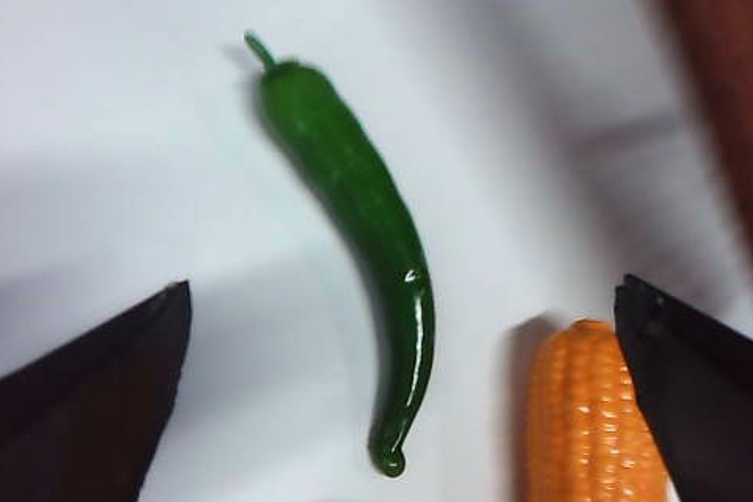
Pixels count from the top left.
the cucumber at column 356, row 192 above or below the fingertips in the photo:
Above
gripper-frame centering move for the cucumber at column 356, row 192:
Left: 2 cm / down: 4 cm
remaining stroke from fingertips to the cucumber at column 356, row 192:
15 cm
